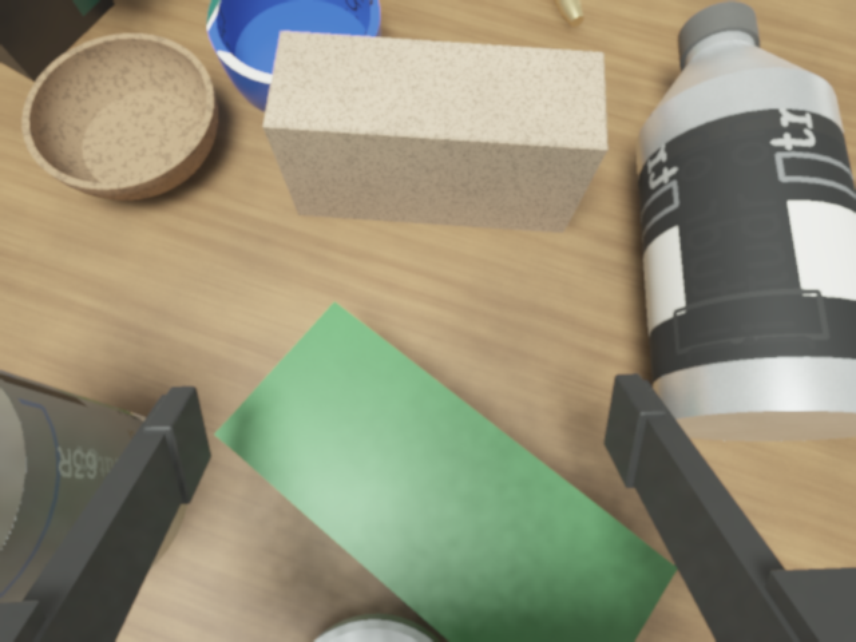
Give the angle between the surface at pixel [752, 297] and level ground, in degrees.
30
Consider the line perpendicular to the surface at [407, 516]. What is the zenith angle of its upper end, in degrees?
0
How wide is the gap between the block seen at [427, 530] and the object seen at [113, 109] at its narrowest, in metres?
0.091
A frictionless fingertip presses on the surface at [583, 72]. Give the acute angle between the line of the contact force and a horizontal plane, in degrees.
90
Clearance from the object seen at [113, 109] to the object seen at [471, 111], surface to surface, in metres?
0.035
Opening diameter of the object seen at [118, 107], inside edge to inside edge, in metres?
0.072
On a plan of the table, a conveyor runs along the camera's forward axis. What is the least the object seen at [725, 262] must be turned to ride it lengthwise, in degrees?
0
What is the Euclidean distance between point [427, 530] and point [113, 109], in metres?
0.232
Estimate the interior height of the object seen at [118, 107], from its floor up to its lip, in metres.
0.022
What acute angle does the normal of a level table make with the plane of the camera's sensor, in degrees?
72
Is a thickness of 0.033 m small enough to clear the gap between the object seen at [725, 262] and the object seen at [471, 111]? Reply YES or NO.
NO.
